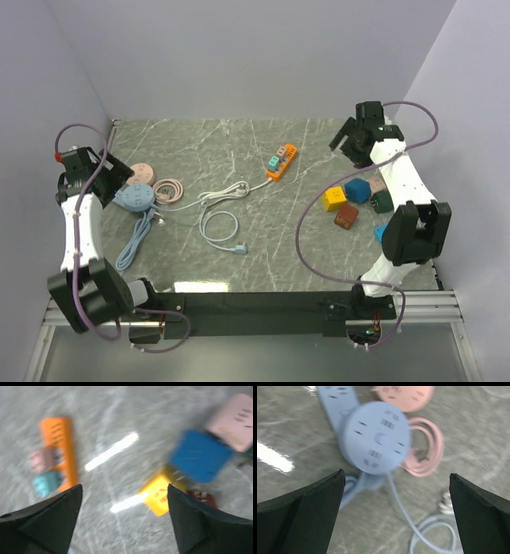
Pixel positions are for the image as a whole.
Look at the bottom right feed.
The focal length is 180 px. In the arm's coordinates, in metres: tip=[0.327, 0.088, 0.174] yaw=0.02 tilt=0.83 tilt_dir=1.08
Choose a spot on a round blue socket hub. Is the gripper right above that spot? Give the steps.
Round blue socket hub: at (377, 438)
Where the gripper would land: (363, 455)
Gap right in the image: about 0.021 m
Gap up in the image: about 0.023 m
Image right, in the arm's axes = (cos(yaw), sin(yaw)) = (cos(0.02), sin(0.02)) = (1.000, 0.020)
Image up, in the arm's axes = (-sin(yaw), cos(yaw)) = (-0.020, 1.000)
Move = gap right * image right + gap up * image up = 0.021 * (1.000, 0.020) + 0.023 * (-0.020, 1.000) = (0.021, 0.023) m
Goal = tip + move = (0.327, 0.088) + (0.021, 0.023) = (0.348, 0.111) m
Length of the move = sqrt(0.021^2 + 0.023^2) = 0.031 m
Lined up (within 0.02 m)? 0.031 >= 0.02, so no
